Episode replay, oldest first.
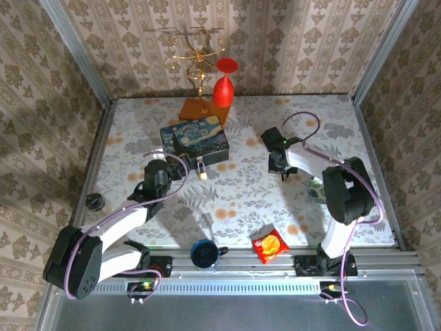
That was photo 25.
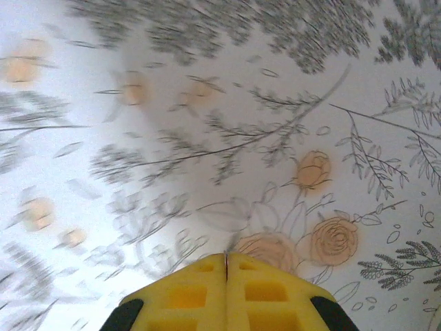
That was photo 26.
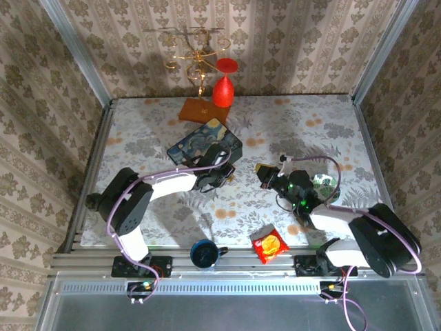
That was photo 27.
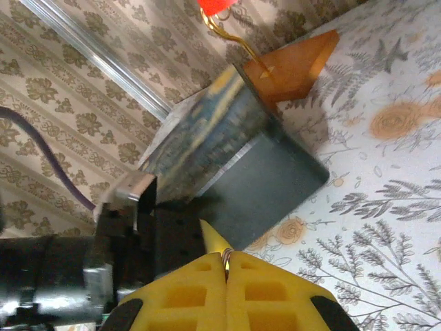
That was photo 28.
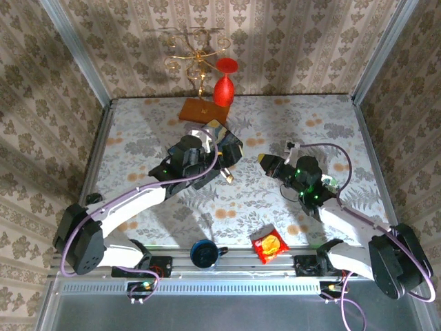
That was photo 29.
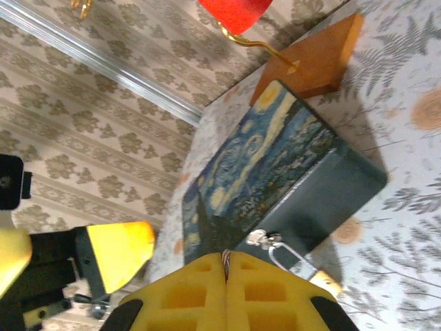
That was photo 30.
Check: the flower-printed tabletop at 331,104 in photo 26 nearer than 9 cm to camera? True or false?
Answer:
False
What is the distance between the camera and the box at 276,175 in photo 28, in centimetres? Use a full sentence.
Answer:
The camera sees the box at 276,175 in photo 28 at a depth of 22.6 cm.
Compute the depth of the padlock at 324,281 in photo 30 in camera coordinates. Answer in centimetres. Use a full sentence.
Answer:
From the lens, the padlock at 324,281 in photo 30 is about 24.6 cm away.
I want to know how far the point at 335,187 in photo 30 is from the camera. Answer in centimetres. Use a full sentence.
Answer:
The point at 335,187 in photo 30 has a depth from the camera of 24.6 cm.
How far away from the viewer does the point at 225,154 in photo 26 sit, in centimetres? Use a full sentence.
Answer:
The distance between the camera and the point at 225,154 in photo 26 comes out to 12.8 cm.
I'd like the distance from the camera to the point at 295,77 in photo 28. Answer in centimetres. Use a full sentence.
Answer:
In camera coordinates, the point at 295,77 in photo 28 has a depth of 39.3 cm.
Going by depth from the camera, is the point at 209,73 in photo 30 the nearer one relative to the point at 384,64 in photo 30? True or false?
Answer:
False
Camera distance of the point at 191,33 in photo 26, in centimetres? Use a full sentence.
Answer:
From the lens, the point at 191,33 in photo 26 is about 12.1 cm away.
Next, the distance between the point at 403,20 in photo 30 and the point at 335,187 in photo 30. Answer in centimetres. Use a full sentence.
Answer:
A straight line from the point at 403,20 in photo 30 to the point at 335,187 in photo 30 would be 24.7 cm long.
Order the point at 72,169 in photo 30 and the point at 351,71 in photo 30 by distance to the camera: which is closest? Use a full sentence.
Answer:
Depth-wise, of the point at 72,169 in photo 30 and the point at 351,71 in photo 30, the nearer is the point at 351,71 in photo 30.
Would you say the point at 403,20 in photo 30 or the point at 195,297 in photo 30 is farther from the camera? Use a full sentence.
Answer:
Of the two, the point at 403,20 in photo 30 and the point at 195,297 in photo 30, the farther is the point at 403,20 in photo 30.
